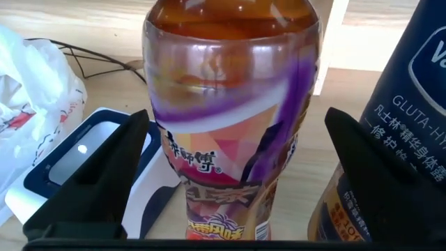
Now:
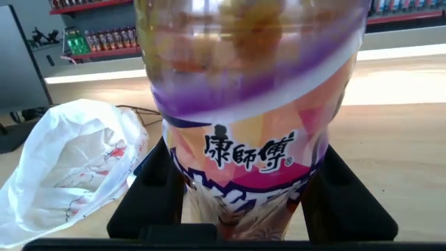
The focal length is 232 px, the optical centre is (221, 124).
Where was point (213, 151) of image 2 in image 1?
moved
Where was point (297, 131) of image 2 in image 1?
moved
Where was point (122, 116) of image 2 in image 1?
[26, 50]
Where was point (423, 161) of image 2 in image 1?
out of view
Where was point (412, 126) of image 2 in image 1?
out of view
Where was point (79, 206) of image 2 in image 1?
out of view
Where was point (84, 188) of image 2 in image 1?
out of view
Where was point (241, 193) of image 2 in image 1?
moved
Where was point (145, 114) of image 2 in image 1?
[90, 59]
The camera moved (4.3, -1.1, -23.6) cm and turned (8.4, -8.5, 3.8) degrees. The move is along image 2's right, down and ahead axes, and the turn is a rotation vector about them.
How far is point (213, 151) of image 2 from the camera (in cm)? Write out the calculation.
In image 1: it moved, so can't triangulate
Estimated depth ≈ 6.9 cm
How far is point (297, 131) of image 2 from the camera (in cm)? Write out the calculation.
In image 1: it moved, so can't triangulate
Estimated depth ≈ 6.8 cm
